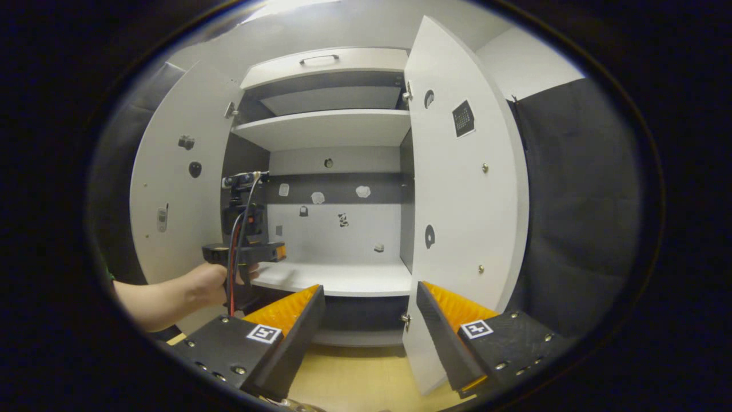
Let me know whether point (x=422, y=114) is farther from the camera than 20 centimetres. Yes
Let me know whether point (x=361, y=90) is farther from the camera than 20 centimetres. Yes
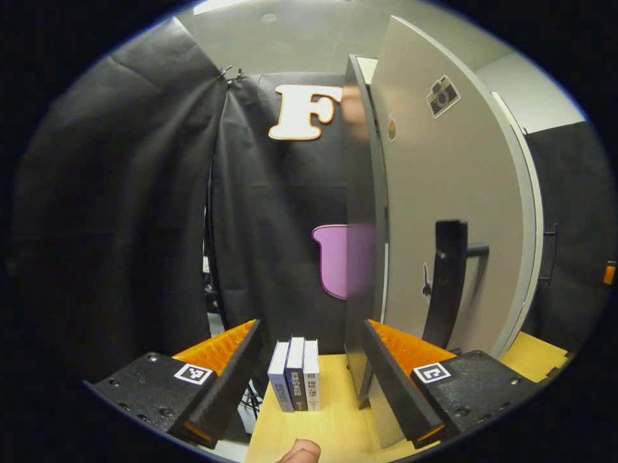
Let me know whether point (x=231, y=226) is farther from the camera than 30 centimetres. Yes
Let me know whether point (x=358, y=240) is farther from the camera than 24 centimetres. Yes
